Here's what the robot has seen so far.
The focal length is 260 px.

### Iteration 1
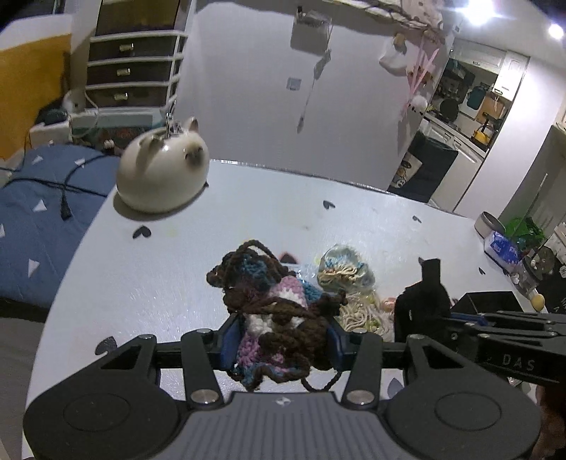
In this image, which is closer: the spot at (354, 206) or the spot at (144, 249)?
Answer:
the spot at (144, 249)
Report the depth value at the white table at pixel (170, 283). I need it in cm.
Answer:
30.2 cm
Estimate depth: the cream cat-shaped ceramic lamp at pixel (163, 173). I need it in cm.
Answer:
33.7 cm

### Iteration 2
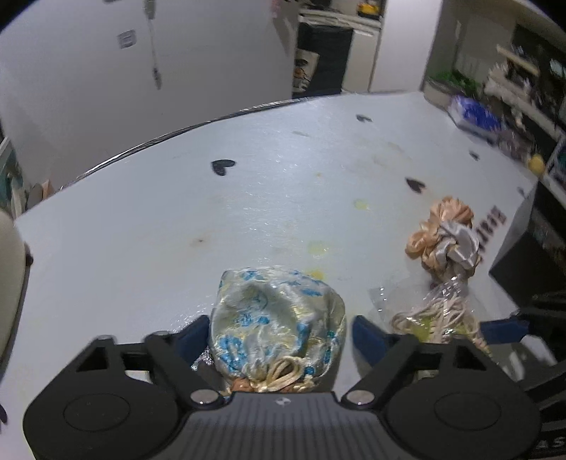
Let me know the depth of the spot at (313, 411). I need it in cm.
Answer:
5.4 cm
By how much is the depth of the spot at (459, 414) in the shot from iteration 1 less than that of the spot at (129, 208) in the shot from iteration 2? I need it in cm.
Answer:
18.5 cm
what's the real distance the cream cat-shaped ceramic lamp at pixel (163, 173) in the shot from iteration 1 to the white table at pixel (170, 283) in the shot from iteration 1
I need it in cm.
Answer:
15.9 cm

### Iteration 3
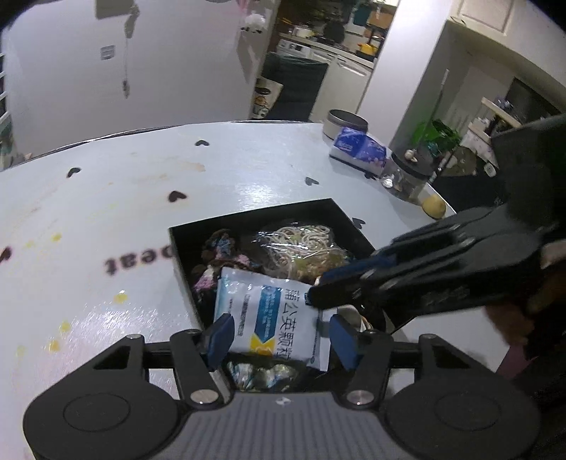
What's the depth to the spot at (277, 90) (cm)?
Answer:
113.0 cm
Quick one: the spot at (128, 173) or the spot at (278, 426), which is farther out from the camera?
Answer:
the spot at (128, 173)
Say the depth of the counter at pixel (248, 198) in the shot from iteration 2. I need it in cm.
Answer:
24.3 cm
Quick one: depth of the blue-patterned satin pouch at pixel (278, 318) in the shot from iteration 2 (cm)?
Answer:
12.6 cm
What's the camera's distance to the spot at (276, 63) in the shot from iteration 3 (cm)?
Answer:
101.7 cm
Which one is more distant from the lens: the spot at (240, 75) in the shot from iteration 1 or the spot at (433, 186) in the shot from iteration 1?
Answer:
the spot at (433, 186) in the shot from iteration 1
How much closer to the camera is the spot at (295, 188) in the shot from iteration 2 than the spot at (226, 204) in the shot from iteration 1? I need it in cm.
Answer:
18.1 cm
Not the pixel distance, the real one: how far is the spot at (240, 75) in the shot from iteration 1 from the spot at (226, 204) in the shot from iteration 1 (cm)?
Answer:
77.7 cm
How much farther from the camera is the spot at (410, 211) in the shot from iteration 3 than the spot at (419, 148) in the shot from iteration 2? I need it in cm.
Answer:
14.6 cm
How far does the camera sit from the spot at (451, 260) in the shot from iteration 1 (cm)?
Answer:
51.9 cm
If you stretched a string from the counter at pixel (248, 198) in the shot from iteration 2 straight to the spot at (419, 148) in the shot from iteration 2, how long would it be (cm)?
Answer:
28.1 cm
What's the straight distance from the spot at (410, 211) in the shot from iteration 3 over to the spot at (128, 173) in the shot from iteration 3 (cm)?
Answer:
52.9 cm
